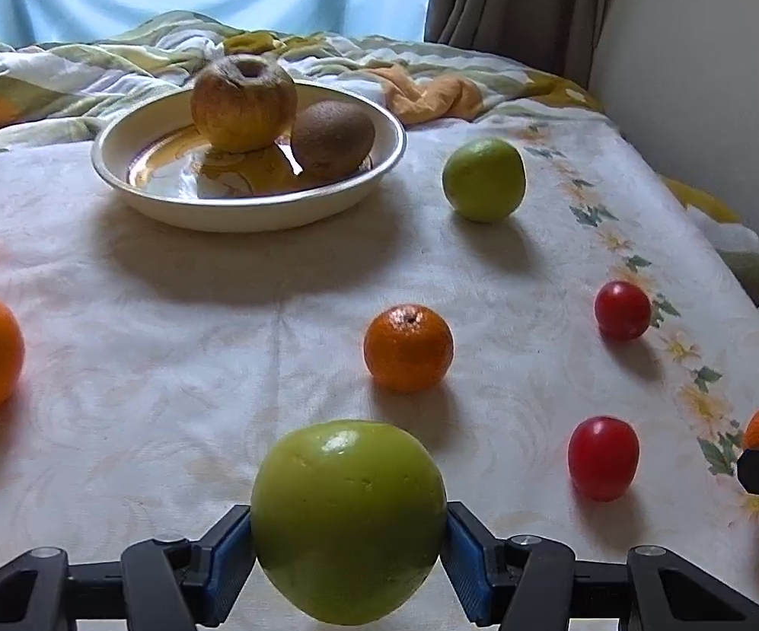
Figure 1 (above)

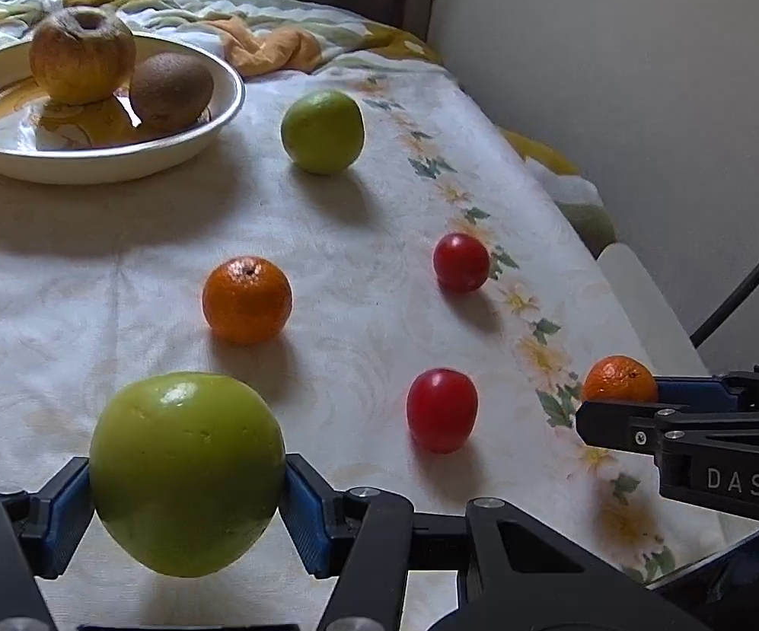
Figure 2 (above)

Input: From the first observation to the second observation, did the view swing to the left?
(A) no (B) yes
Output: (A) no
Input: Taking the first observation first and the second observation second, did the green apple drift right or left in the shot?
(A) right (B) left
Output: (B) left
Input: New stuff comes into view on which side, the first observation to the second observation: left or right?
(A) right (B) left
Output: (A) right
